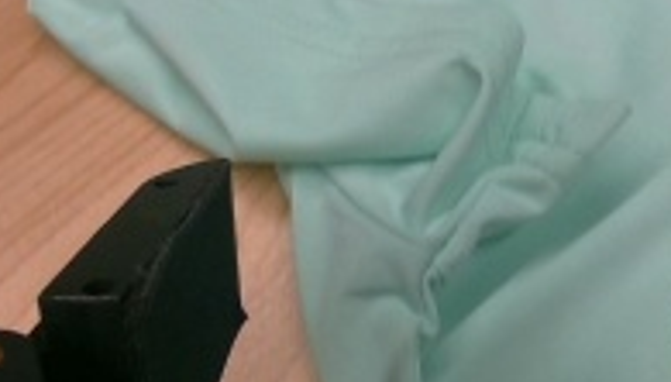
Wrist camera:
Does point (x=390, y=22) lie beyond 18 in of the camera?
no
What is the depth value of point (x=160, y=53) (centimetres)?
19.0 cm
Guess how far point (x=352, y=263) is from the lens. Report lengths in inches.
6.1 in
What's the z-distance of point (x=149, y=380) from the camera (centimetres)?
7.6 cm
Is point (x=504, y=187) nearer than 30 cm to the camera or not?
yes
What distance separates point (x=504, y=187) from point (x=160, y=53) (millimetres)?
93 mm
